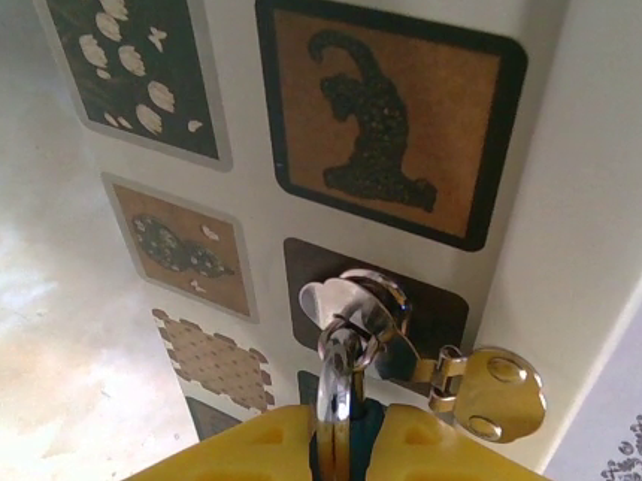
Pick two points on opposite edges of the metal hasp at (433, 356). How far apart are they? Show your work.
True span ≈ 3.8 cm
Edges: (301, 290), (544, 412)
Apparent span = √((544 - 301)² + (412 - 290)²) = 272 px
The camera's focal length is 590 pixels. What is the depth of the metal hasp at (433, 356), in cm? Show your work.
Depth = focal length × true span / apparent span = 590 × 3.8 / 272 = 8.2 cm
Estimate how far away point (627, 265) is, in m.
0.060
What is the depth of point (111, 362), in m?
0.197
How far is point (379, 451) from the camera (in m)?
0.075
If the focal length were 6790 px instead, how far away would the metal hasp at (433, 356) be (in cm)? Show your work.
Depth = focal length × true span / apparent span = 6790 × 3.8 / 272 = 94.9 cm
